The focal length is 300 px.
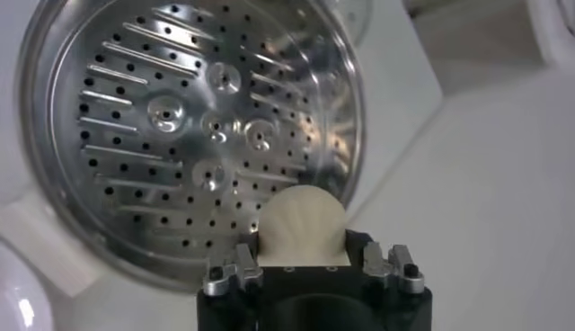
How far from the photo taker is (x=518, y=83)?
601mm

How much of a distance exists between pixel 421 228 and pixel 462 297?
4.80 inches

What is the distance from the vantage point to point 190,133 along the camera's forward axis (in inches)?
12.54

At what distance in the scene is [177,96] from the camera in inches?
12.22

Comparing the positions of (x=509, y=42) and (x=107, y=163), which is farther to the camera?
(x=509, y=42)

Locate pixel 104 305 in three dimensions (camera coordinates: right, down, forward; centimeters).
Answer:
(-24.9, 18.1, 39.4)

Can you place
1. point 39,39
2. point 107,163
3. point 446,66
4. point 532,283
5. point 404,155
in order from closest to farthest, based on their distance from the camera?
1. point 39,39
2. point 107,163
3. point 532,283
4. point 404,155
5. point 446,66

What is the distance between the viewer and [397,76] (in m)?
0.685

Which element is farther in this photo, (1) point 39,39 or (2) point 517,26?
(2) point 517,26

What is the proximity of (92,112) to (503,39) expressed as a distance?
0.916 metres

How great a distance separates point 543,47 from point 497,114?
0.200m

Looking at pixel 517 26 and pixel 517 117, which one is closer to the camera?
pixel 517 117

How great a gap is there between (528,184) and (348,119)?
30.6cm

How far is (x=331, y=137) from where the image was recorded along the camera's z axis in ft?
1.240

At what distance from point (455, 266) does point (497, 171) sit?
182 millimetres

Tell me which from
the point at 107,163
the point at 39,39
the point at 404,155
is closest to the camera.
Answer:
the point at 39,39

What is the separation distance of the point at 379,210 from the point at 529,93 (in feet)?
1.196

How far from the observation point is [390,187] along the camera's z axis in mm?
605

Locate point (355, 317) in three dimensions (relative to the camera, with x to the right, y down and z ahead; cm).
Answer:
(2.8, 6.3, 12.6)

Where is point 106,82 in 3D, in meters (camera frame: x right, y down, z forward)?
(-0.174, -0.084, 0.278)

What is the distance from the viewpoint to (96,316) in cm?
39.0

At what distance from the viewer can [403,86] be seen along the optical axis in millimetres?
696

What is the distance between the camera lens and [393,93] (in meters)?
0.680
